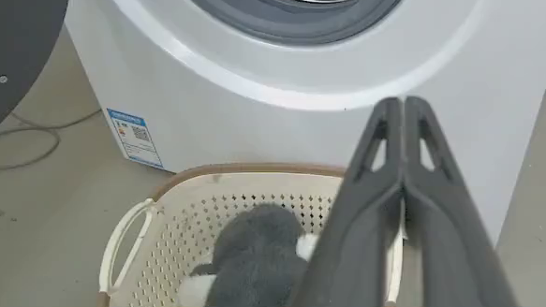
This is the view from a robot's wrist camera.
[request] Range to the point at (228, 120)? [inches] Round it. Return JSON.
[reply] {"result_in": 25}
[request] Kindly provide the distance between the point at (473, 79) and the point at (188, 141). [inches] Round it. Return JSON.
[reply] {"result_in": 17}
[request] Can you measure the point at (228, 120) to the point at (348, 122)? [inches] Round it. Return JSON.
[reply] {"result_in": 7}
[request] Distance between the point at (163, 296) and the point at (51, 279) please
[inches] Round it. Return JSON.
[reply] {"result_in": 8}
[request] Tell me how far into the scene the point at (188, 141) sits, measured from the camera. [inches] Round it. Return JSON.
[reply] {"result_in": 29}
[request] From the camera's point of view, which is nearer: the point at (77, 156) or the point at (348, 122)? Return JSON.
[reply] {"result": "point at (348, 122)"}
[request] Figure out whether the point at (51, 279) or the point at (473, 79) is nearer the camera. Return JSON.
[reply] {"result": "point at (473, 79)"}
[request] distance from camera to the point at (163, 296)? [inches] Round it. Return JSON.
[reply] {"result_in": 25}
